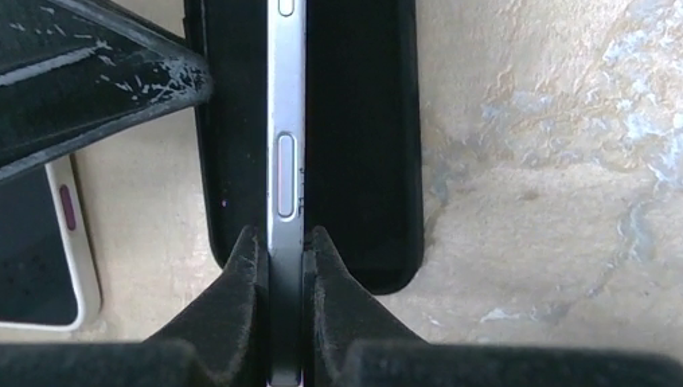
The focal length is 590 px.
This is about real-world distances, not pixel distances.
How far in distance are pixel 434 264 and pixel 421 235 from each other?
0.034 feet

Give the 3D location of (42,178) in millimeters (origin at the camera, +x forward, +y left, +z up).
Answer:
(226, 121, 6)

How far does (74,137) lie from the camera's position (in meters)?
0.157

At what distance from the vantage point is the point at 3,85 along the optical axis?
5.81 inches

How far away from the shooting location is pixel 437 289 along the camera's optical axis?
192mm

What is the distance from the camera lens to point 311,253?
12.0cm

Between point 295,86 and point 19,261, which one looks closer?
point 295,86

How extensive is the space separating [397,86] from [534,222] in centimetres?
5.7

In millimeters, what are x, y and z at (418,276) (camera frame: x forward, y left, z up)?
(194, -25, -27)

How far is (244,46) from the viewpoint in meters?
0.192

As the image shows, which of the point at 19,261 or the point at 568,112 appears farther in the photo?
the point at 19,261

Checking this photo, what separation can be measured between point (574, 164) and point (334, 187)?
0.072m

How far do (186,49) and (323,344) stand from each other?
11.9 cm

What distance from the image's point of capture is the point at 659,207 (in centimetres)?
16.5

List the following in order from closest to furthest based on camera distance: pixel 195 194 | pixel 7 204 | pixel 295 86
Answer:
pixel 295 86 → pixel 195 194 → pixel 7 204

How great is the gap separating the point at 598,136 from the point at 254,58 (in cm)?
10.7

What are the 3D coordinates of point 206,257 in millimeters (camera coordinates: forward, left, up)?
(222, 52, -24)

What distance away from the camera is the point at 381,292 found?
0.195 meters

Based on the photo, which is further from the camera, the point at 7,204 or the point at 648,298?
the point at 7,204

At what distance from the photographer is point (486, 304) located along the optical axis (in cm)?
18.8

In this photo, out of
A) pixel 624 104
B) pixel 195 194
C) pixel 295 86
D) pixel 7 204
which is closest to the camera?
pixel 295 86

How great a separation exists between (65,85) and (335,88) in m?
0.080

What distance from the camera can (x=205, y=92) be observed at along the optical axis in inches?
6.86
